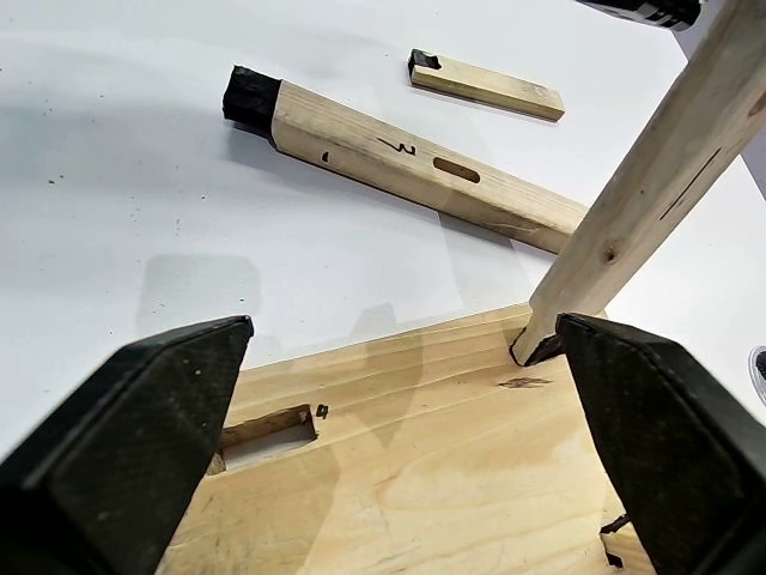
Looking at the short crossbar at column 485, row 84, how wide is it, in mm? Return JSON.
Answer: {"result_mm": 29}
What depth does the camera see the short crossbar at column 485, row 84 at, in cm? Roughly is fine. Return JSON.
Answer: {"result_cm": 29}
